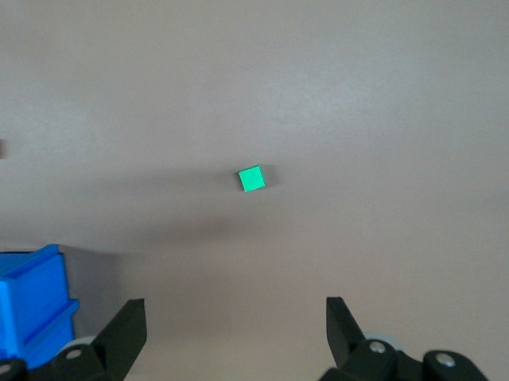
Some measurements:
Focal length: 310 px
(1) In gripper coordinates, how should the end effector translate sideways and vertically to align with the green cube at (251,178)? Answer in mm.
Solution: Go 6 mm right and 40 mm up.
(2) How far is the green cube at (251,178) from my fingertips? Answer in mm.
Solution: Around 362 mm, I'd say.
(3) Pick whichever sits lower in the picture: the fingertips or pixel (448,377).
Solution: In the picture, pixel (448,377) appears lower than the fingertips.
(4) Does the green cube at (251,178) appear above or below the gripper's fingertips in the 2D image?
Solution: The green cube at (251,178) appears above the gripper's fingertips in the 2D image.
